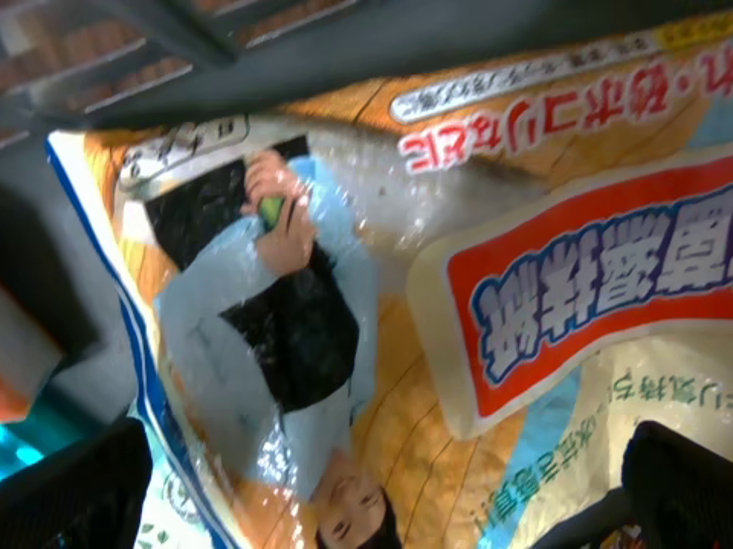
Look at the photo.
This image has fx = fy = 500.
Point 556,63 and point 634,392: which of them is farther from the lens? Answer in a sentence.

Between point 556,63 and point 634,392, the greater distance from the camera belongs to point 634,392.

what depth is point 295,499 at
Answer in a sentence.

The distance between the lens and point 295,499 is 8.9 cm.

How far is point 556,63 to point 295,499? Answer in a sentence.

Measured point to point, point 556,63 and point 295,499 are 8.7 cm apart.

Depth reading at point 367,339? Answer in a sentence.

The depth of point 367,339 is 9.0 cm.

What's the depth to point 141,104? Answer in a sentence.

Relative to the camera, point 141,104 sits at a depth of 10.9 cm.

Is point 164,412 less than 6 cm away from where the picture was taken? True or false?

false

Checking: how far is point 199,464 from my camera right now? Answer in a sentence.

From the viewpoint of this photo, point 199,464 is 9.6 cm away.

